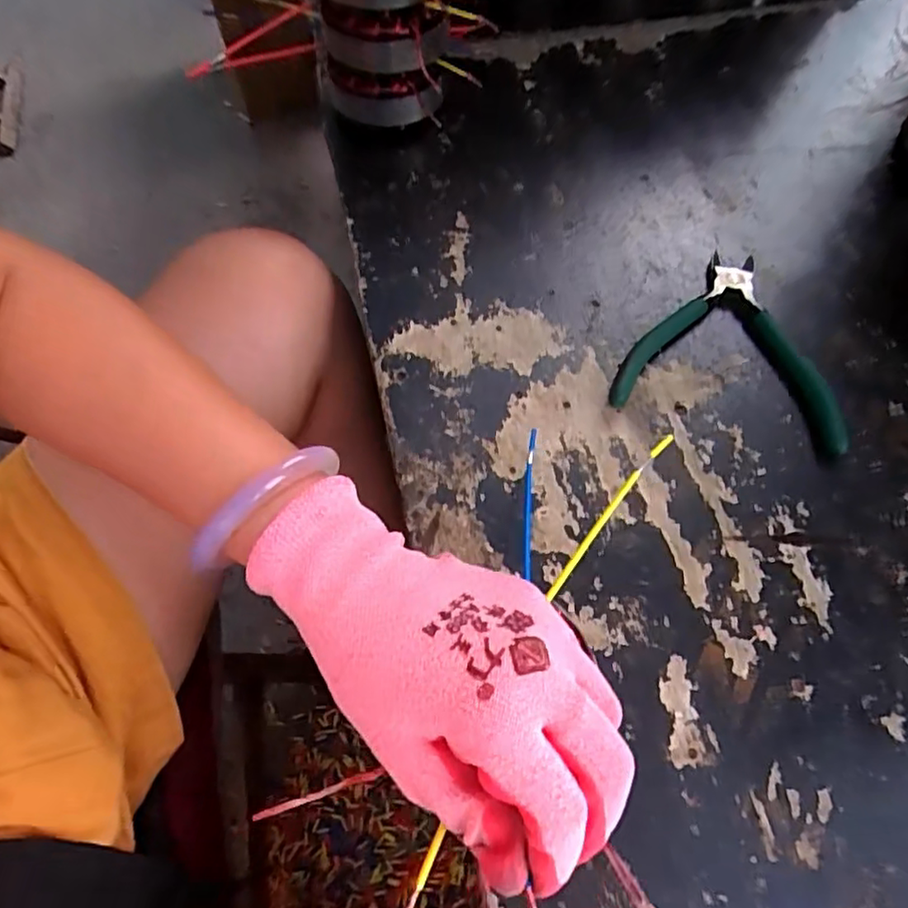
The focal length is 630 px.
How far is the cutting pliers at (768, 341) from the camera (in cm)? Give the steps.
Opposite edges: (609, 387), (848, 447)
True size across the view ≈ 15.1 cm
Size in the image = √((848 − 609)² + (447 − 387)²) = 246 px
Depth = focal length × true size ÷ size in the image = 630 × 15.1 ÷ 246 = 38.7 cm
